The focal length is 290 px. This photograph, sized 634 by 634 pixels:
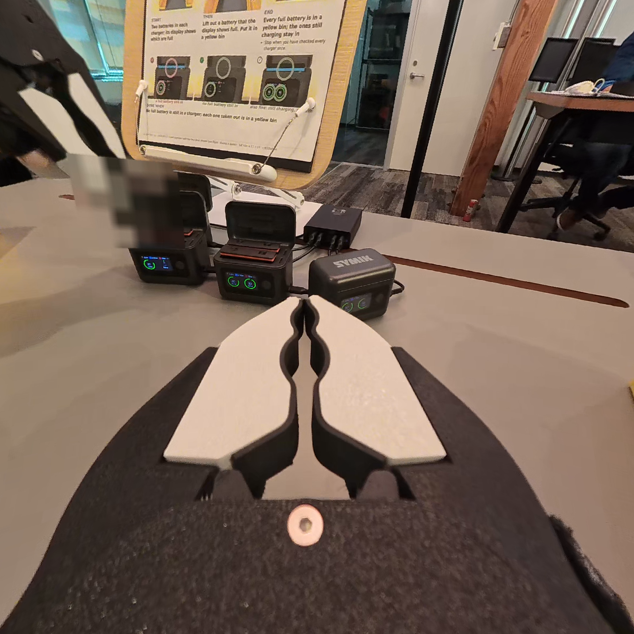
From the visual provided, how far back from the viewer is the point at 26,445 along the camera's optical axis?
0.186 meters

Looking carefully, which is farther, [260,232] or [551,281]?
[551,281]

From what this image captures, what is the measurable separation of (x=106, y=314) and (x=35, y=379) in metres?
0.085

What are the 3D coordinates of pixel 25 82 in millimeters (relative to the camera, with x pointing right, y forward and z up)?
(-202, 197, 162)

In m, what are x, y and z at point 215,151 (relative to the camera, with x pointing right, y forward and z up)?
(-0.130, 0.374, 0.212)

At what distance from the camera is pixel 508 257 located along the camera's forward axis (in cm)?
42.8

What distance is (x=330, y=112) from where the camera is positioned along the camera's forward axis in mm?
321

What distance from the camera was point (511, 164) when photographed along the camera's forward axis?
3.467m

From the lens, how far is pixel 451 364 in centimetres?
26.3

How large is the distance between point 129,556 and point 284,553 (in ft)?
0.079

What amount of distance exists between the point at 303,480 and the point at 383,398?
133 mm

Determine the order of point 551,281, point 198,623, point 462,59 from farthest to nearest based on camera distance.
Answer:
point 462,59
point 551,281
point 198,623

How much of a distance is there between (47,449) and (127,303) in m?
0.162

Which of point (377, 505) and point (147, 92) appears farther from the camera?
point (147, 92)

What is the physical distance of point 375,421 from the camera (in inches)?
2.84

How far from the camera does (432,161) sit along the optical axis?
3487mm

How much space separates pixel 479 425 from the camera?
72 mm

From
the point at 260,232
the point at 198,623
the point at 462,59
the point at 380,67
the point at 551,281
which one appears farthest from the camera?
the point at 380,67

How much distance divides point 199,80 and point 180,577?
1.607ft

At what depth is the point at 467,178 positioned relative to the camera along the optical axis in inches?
89.77

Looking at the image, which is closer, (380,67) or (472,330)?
(472,330)

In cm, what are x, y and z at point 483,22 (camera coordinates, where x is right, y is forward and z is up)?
(149.1, 271.9, 264.3)

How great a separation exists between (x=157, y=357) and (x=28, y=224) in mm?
417
